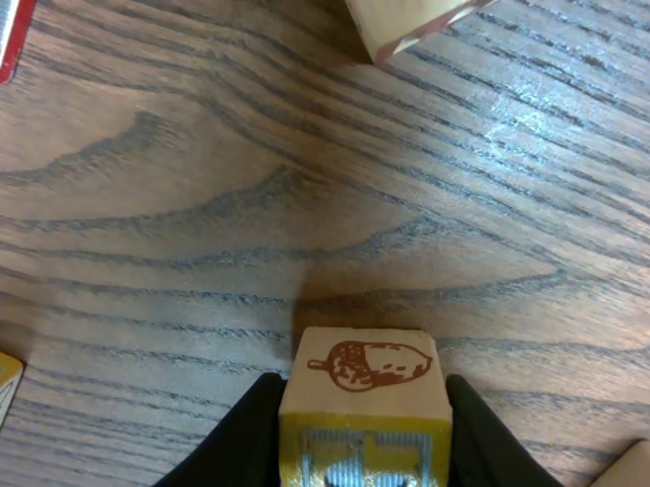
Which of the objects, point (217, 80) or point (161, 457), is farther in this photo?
point (161, 457)

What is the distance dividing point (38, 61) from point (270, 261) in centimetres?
6.2

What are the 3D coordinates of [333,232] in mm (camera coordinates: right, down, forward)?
(2, -3, 97)

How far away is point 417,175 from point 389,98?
1.7 cm

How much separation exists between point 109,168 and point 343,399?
0.069 m

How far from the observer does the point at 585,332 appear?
9.9 centimetres

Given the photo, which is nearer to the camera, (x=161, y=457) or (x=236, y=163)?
(x=236, y=163)

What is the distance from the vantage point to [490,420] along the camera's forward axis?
2.73 inches

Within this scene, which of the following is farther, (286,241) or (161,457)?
(161,457)

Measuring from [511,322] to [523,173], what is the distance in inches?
1.36

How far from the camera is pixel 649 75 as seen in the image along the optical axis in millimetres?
82

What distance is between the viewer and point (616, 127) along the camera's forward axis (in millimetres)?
85

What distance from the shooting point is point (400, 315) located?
0.102m

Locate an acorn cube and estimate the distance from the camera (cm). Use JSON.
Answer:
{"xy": [364, 368], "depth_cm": 8.6}

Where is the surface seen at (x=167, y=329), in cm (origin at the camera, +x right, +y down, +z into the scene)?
(-3.8, 2.1, 10.8)

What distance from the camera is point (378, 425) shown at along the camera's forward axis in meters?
0.072

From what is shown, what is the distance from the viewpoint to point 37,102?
95 mm

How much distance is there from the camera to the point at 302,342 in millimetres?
96
